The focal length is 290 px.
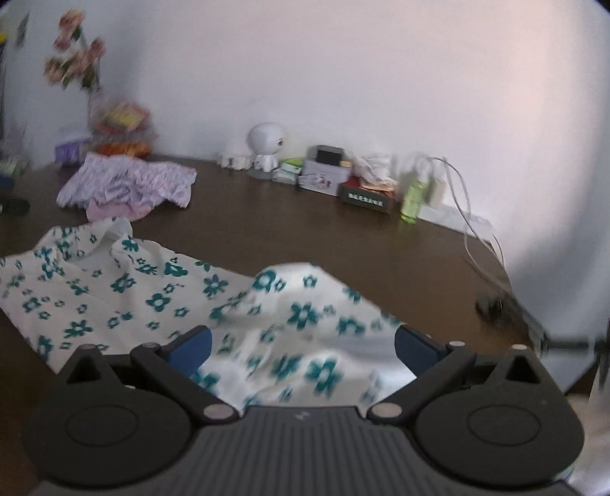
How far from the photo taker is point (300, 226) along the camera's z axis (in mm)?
465

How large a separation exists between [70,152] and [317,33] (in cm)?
82.0

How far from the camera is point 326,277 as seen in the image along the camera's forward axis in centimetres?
30.5

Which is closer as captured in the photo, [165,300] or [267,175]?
[165,300]

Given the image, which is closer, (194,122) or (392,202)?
(392,202)

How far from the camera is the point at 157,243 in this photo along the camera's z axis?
0.340 meters

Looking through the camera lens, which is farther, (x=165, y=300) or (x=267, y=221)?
(x=267, y=221)

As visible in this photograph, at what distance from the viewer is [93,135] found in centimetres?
69.5

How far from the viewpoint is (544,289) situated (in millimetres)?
562

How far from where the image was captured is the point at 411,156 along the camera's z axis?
58.8cm

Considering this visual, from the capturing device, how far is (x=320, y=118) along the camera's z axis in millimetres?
625

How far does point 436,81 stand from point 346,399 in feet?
1.996

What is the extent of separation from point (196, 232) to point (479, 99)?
610mm

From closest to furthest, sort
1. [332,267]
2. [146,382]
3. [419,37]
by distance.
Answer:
[146,382]
[332,267]
[419,37]

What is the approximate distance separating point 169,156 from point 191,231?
1.720 ft

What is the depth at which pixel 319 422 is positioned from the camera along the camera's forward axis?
5.2 cm

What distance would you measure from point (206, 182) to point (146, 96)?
0.493 metres

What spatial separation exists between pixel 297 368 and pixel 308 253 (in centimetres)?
21.1

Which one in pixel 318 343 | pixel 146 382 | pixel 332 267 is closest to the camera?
pixel 146 382

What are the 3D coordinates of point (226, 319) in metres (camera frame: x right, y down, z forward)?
(-0.074, 0.067, 0.257)

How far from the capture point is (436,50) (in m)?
0.457

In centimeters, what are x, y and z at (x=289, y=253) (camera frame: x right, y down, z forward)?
(-2.1, 0.8, 39.1)

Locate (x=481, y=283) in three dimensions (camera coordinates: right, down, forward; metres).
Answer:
(0.279, 0.053, 0.392)
